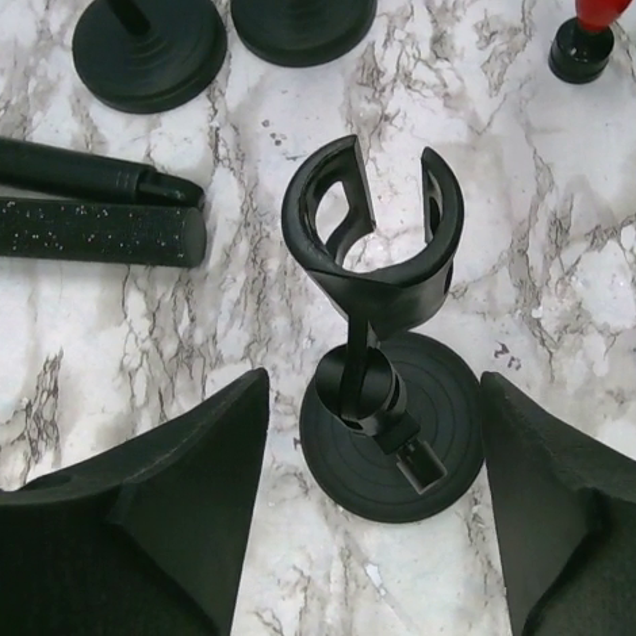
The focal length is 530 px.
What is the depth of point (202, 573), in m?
0.10
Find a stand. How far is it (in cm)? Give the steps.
Location: (148, 43)
Edge pixels: (73, 50), (225, 50)
Apparent size = 225 - 73 = 152 px
Actual size ≈ 11.1 cm
Distance from the camera = focal length × actual size / apparent size = 530 × 11.1 / 152 = 38.7 cm
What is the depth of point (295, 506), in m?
0.31
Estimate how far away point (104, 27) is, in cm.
38.4
